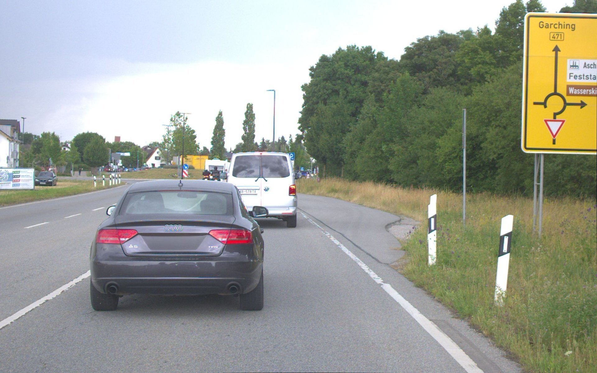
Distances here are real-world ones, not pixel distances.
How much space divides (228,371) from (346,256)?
10.9 m

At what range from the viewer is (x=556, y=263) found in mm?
17608

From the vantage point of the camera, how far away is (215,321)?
10728 millimetres

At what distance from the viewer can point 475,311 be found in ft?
36.1

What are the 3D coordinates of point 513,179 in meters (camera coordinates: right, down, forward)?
(9.76, -0.16, 47.99)

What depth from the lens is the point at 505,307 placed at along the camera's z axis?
38.3ft

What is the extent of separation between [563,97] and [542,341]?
564 inches

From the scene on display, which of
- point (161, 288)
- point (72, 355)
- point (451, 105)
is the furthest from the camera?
point (451, 105)

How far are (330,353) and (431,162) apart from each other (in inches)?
2069

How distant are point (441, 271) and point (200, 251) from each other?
6.32m

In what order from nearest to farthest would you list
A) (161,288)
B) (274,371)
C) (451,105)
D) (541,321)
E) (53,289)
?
(274,371) → (541,321) → (161,288) → (53,289) → (451,105)

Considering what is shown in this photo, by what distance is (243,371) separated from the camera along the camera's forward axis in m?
8.12

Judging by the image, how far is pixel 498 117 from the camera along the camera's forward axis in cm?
4769

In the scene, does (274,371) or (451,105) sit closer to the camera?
(274,371)

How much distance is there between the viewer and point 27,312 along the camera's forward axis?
11320 millimetres

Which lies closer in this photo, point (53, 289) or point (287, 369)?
point (287, 369)

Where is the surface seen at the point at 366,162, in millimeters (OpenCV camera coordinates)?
(5076, -1458, 77781)

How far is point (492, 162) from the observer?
171 ft

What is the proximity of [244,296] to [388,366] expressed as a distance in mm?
2492

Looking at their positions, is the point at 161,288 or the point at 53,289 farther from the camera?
the point at 53,289

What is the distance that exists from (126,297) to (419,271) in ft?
21.1

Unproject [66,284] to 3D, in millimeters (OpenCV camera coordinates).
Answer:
(-3035, 1333, 14039)

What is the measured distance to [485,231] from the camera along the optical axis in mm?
25058
